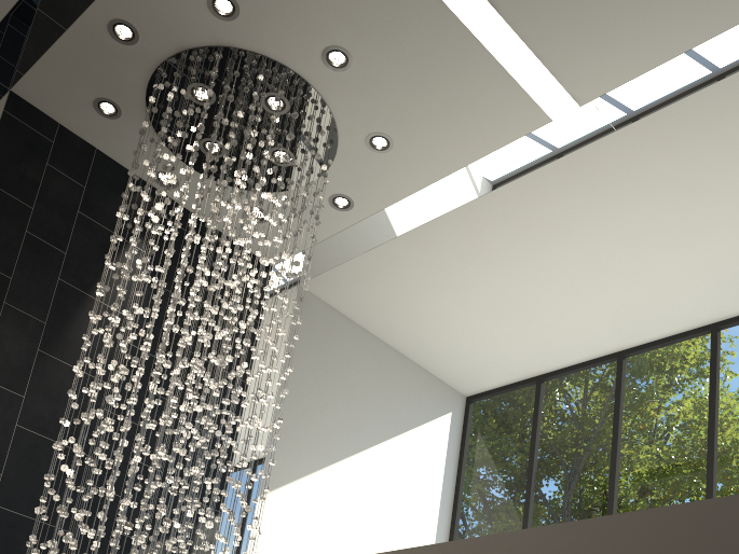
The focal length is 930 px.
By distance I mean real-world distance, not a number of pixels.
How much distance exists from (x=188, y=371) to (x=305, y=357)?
1254 millimetres

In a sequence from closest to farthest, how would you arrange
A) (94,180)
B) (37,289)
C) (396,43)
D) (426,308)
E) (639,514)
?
1. (639,514)
2. (396,43)
3. (37,289)
4. (94,180)
5. (426,308)

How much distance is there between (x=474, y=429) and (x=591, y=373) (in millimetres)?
1356

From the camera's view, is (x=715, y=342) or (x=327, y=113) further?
(x=715, y=342)

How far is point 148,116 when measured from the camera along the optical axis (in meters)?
6.93

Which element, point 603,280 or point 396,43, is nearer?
point 396,43

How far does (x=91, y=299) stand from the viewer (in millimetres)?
6777

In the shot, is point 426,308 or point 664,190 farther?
point 426,308

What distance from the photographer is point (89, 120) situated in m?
7.05

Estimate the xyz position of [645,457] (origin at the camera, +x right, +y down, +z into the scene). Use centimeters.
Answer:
(230, 146, 764)

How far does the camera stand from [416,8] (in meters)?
5.87

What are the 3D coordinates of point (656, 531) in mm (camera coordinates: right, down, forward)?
(1460, 1254, 4555)

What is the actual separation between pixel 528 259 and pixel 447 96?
5.59 feet

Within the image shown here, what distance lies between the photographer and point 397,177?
23.1ft

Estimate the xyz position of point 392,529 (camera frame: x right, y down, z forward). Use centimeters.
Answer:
(21, 222, 816)

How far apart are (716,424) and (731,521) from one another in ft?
10.5

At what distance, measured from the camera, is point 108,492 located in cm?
468

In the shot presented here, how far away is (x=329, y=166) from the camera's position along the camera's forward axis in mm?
7038

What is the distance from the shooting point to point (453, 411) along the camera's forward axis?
367 inches

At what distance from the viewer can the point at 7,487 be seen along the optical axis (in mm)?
5818

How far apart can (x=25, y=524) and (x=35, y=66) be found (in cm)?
299

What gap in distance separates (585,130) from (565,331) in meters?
2.34

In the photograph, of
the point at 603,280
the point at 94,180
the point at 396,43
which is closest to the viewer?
the point at 396,43
